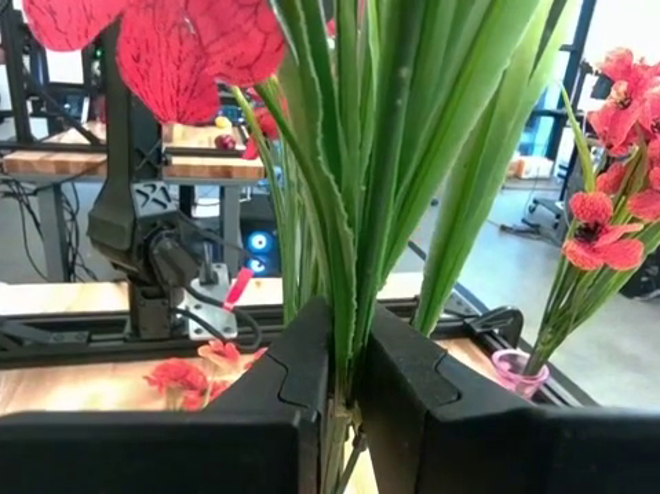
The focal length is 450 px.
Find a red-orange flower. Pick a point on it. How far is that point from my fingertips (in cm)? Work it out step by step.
Where the fingertips would meet: pixel (349, 319), depth ~ 10.9 cm
Red-orange flower: pixel (598, 248), depth ~ 18.0 cm
Ahead = object depth - fingertip depth = 18.0 - 10.9 = 7.1 cm
Right of the fingertips ~ 10.9 cm
Down from the fingertips ~ -1.6 cm
Distance = sqrt(ahead**2 + right**2 + down**2) = sqrt(7.1**2 + 10.9**2 + (-1.6)**2) = 13.1 cm
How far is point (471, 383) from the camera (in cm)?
6.5
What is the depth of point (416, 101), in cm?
8.1
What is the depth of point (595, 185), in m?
0.223
